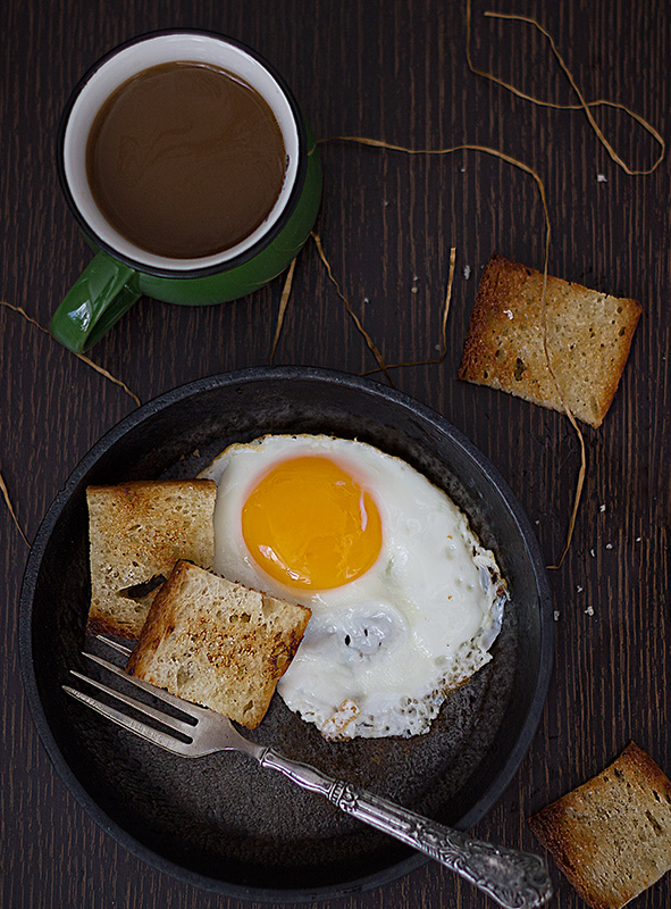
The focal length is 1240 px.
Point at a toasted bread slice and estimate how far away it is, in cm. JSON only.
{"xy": [218, 643], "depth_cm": 40.9}
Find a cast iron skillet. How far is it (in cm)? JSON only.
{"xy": [233, 791], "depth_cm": 42.4}
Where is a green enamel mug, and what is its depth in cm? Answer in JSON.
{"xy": [162, 270], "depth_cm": 38.7}
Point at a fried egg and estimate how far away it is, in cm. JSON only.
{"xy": [359, 578], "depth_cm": 41.7}
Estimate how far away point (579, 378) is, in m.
0.44
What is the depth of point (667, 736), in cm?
43.5
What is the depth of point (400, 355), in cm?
44.2
